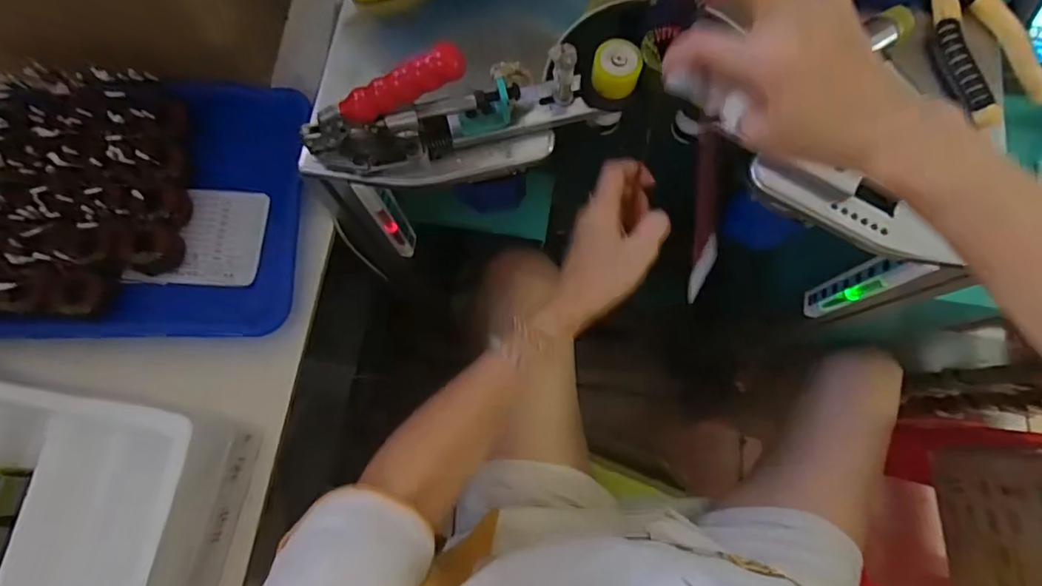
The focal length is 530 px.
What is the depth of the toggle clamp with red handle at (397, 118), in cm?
37.5
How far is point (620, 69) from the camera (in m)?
0.387
